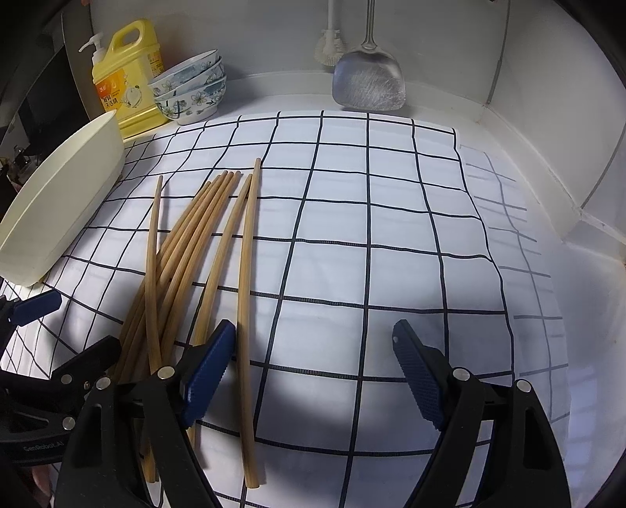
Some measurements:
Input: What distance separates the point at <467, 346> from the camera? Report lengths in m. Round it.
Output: 0.11 meters
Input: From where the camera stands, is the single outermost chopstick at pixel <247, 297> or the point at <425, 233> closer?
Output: the single outermost chopstick at pixel <247, 297>
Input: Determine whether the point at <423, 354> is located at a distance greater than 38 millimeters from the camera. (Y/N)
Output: Y
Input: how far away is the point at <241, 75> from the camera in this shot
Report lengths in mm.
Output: 294 millimeters
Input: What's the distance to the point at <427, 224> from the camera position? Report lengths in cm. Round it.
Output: 16 centimeters
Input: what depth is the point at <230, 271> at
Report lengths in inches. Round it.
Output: 6 inches
